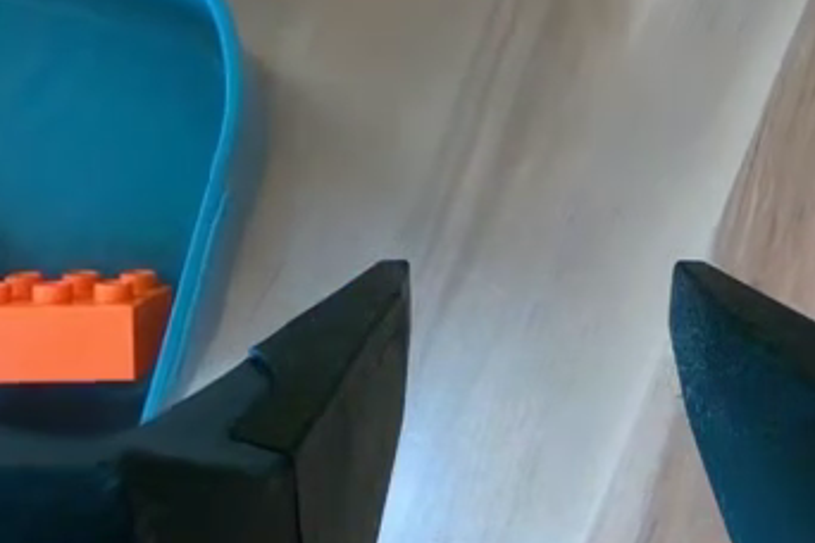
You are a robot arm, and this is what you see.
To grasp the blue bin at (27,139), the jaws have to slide left.
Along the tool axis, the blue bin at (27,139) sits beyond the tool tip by 5 in.
